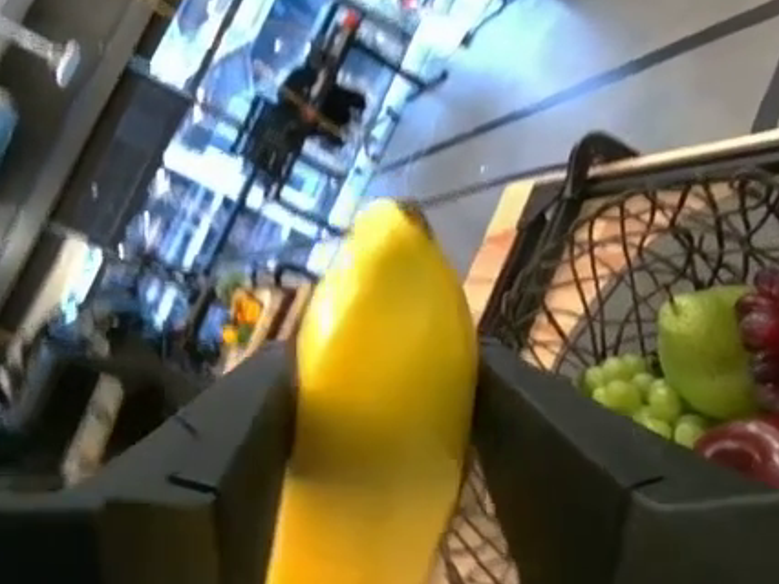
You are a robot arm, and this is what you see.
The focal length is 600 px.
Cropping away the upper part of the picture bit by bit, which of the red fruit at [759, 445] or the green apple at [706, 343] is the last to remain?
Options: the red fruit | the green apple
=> the red fruit
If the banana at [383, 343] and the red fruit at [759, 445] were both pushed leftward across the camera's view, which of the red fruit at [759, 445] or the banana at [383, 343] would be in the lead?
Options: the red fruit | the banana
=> the banana
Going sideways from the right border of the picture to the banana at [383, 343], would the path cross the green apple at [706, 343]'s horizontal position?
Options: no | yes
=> yes
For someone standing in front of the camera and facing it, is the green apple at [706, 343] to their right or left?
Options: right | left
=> left
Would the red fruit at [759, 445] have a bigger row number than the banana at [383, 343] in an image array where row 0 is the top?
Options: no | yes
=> yes
